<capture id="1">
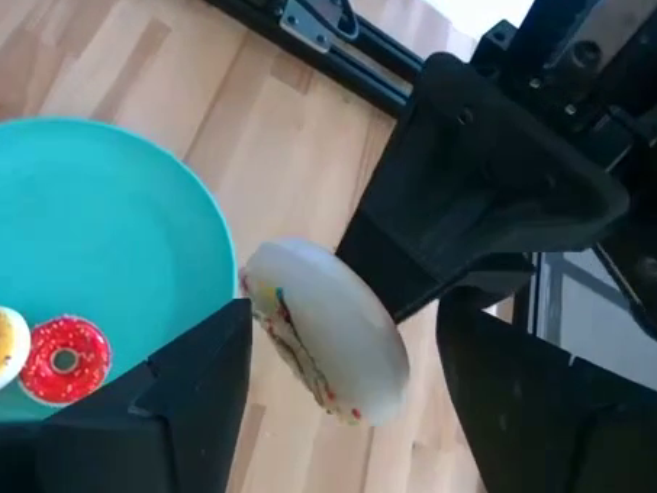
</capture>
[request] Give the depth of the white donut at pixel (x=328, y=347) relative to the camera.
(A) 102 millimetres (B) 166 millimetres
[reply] A
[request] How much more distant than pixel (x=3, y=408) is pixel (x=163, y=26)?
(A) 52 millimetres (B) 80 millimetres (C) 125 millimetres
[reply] C
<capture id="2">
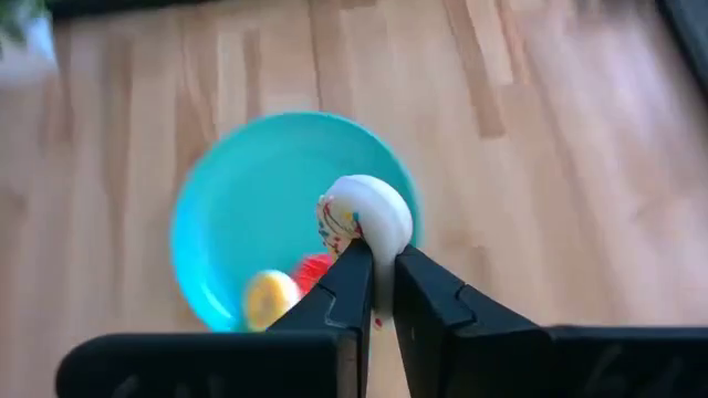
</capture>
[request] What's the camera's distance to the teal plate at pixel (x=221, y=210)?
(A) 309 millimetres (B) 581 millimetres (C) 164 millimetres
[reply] A
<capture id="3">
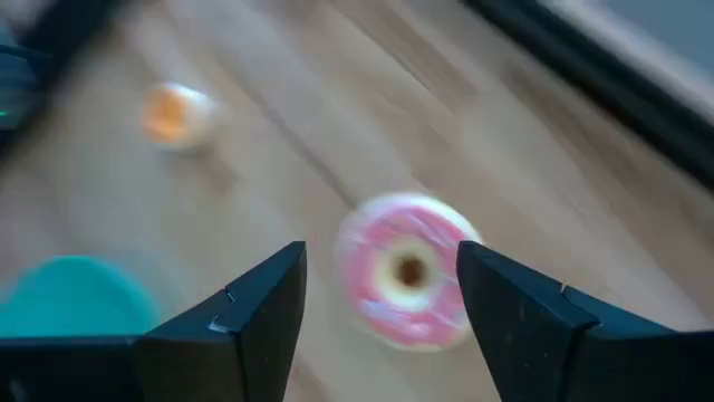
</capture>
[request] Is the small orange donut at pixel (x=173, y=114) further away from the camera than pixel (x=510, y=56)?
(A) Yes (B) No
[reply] A
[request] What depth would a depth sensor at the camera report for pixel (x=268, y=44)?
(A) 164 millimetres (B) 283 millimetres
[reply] B
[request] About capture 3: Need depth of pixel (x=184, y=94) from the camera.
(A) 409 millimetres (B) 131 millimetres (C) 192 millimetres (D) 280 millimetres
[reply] D
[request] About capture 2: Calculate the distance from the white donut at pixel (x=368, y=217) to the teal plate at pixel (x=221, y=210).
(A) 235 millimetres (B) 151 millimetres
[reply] A
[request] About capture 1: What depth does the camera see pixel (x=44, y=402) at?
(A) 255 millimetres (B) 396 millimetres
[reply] A
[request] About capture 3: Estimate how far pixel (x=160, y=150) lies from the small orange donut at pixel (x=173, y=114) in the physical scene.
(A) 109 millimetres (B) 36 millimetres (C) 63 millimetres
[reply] B
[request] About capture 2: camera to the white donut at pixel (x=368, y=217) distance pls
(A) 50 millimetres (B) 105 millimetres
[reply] B
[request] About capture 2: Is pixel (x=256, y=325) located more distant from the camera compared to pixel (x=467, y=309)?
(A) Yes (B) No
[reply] A
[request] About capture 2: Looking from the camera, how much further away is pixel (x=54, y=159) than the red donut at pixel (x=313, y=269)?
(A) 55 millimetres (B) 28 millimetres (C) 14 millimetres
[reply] A
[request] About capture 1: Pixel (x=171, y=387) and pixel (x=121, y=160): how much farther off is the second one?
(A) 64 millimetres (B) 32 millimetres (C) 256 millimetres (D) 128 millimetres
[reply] C
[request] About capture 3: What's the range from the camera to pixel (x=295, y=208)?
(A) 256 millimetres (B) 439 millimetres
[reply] A
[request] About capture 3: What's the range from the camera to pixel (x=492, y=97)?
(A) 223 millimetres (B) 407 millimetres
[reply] A
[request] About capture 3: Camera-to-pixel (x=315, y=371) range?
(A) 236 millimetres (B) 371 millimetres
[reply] A
